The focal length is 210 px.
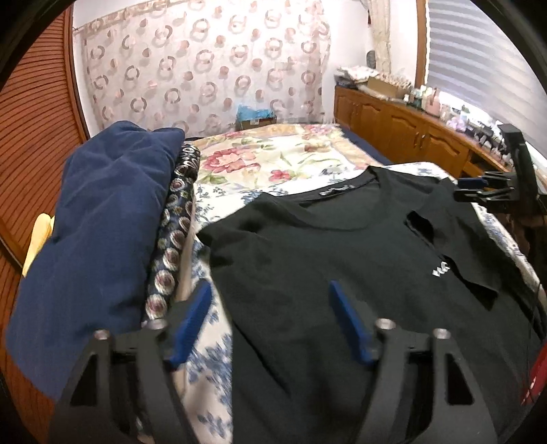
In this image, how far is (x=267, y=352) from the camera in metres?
0.136

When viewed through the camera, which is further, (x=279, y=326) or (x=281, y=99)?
(x=281, y=99)

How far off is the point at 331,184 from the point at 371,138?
164.7 cm

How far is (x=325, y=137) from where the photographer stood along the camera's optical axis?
1143 millimetres

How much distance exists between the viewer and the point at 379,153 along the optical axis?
3.305 feet

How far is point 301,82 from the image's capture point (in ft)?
5.309

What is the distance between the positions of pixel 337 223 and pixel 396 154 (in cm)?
152.2

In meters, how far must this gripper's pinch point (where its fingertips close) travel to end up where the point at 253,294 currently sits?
0.046

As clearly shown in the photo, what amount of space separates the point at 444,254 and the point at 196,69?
1947 mm

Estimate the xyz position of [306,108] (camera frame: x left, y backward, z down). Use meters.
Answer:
(-0.346, -1.807, -1.156)

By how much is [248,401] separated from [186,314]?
3.69 inches

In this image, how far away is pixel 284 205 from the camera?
0.834 ft

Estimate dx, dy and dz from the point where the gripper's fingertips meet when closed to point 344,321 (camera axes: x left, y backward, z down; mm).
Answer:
(-32, 48, 6)

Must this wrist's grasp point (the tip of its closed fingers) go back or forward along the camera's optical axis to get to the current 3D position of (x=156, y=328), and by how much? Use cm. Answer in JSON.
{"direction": "back", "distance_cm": 6.4}

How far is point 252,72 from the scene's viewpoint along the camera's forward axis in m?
1.480

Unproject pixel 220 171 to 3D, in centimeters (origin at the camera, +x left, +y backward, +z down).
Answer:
(22.0, -88.2, -24.4)

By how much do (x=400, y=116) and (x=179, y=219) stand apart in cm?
164.5

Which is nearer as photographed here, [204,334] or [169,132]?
[204,334]

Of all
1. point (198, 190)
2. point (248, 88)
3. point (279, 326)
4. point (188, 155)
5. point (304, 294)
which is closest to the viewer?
point (279, 326)

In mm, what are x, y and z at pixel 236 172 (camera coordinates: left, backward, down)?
(146, -860, -230)

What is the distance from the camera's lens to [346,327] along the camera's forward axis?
0.078 metres

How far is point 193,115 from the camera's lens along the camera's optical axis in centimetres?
159.2

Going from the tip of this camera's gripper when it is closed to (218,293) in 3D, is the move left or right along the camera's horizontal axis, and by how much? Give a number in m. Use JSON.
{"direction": "left", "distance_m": 0.049}

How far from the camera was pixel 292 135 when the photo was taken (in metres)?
1.152

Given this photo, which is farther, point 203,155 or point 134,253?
point 203,155

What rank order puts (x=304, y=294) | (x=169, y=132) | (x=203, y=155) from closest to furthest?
1. (x=304, y=294)
2. (x=169, y=132)
3. (x=203, y=155)

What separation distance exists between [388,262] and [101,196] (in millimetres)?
279
